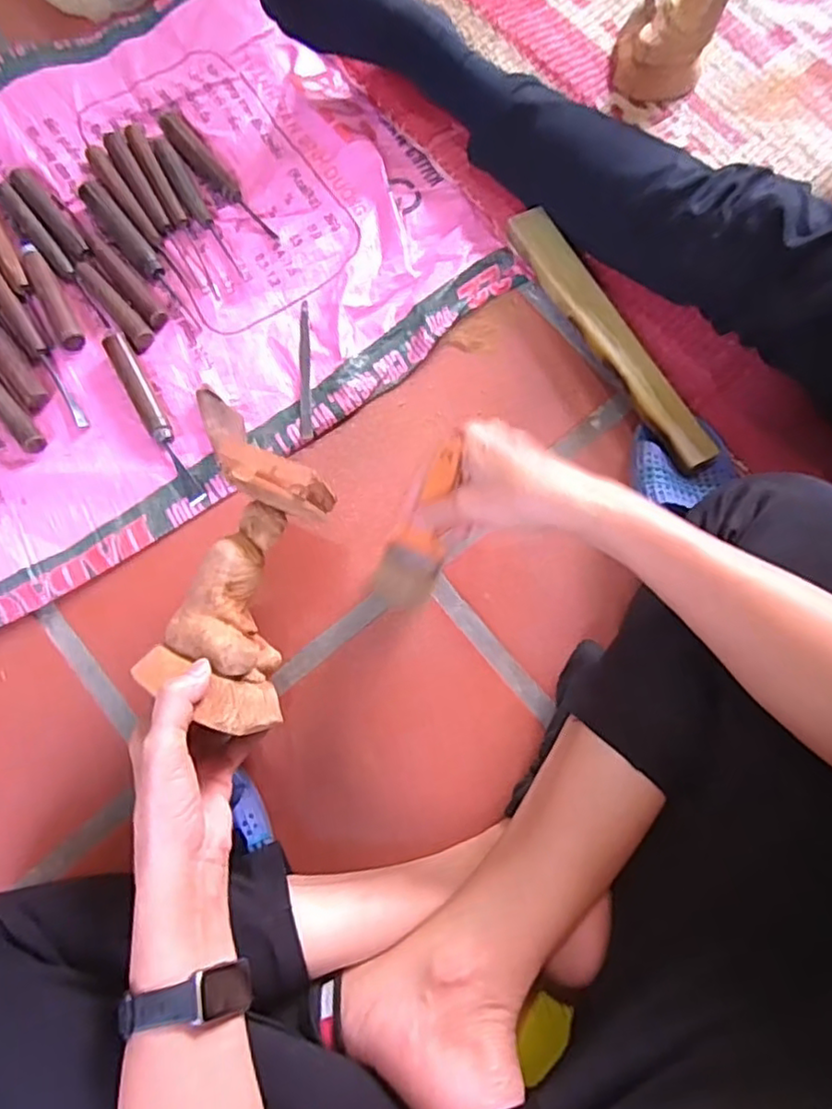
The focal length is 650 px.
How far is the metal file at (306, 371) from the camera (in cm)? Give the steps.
Opposite edges: (305, 302), (306, 442)
Real size across the line of sight ≈ 12.7 cm
Size in pixels = √((306 − 305)² + (442 − 302)²) = 140 px
Distance = focal length × real size ÷ size in pixels = 650 × 12.7 ÷ 140 = 59.0 cm
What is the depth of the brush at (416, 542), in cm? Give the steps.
Opposite edges: (461, 437), (387, 608)
Real size across the line of sight ≈ 13.8 cm
Size in pixels = √((461 − 387)² + (608 − 437)²) = 186 px
Distance = focal length × real size ÷ size in pixels = 650 × 13.8 ÷ 186 = 48.2 cm
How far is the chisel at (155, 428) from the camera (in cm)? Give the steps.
Opposite edges: (110, 333), (197, 504)
Real size across the line of sight ≈ 16.9 cm
Size in pixels = √((197 − 110)² + (504 − 333)²) = 192 px
Distance = focal length × real size ÷ size in pixels = 650 × 16.9 ÷ 192 = 57.2 cm
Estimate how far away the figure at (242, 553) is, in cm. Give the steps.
Opposite edges: (264, 449), (198, 726)
Real size across the line of sight ≈ 19.3 cm
Size in pixels = √((264 − 198)² + (726 − 449)²) = 285 px
Distance = focal length × real size ÷ size in pixels = 650 × 19.3 ÷ 285 = 44.0 cm
